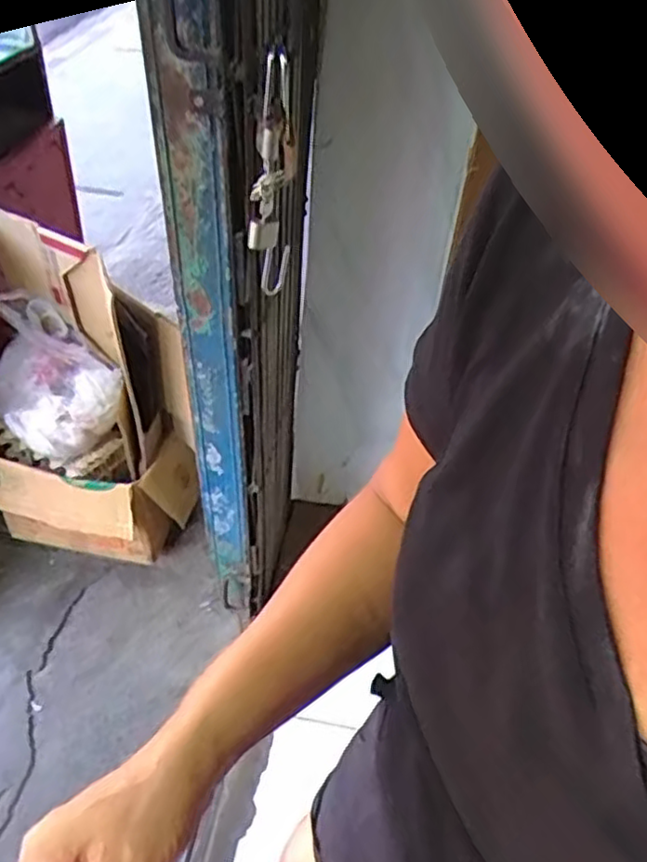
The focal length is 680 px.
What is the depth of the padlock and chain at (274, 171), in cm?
79.3
